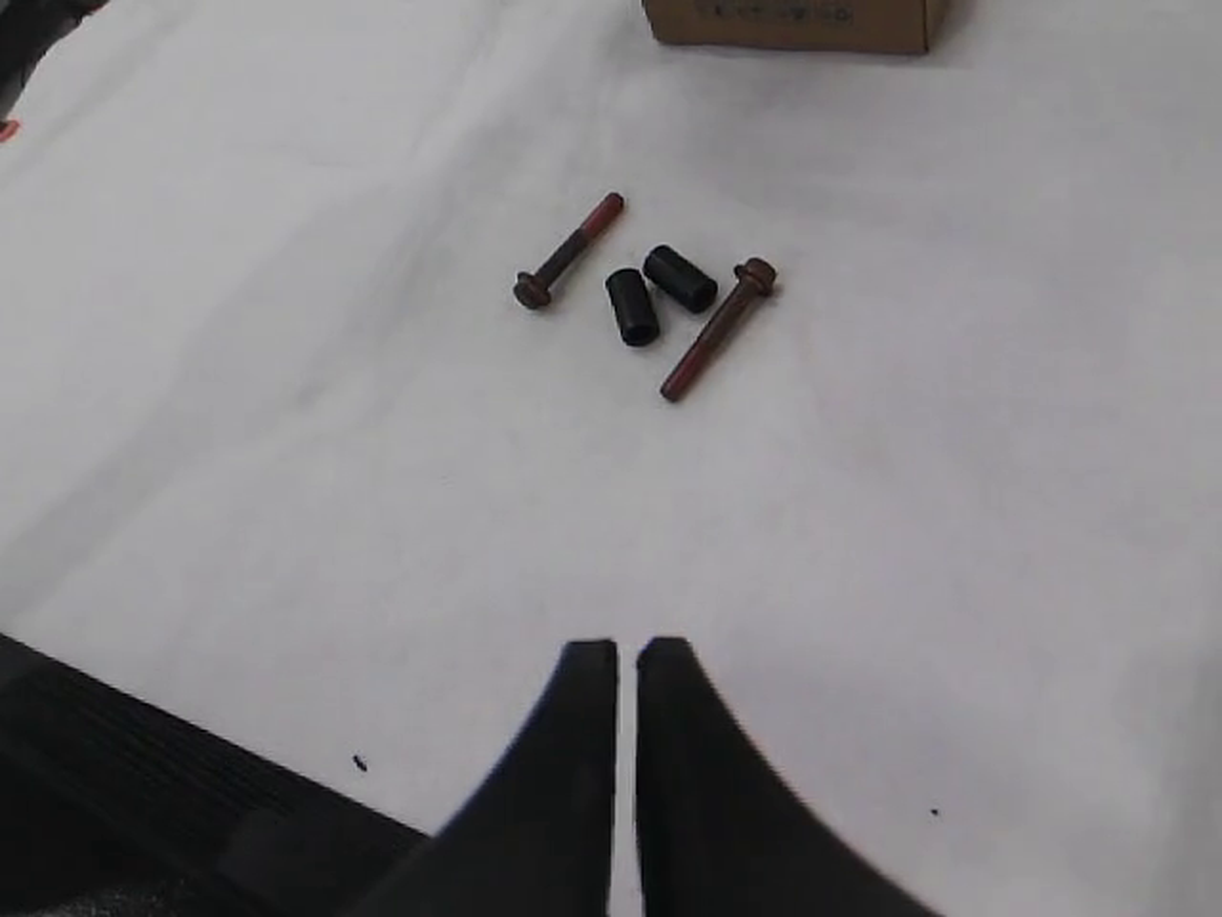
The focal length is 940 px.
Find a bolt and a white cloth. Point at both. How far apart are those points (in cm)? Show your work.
Bolt: at (531, 287), depth ≈ 45.5 cm
White cloth: at (325, 491), depth ≈ 45.2 cm
Gap in the image plane ≈ 14.0 cm
Depth gap = 45.5 - 45.2 = 0.3 cm
Total distance = √(gap in the image plane² + depth gap²) = √(14.0² + 0.3²) = 14.0 cm
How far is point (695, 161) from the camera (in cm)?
47.9
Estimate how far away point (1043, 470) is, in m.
0.35
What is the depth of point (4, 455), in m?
0.53
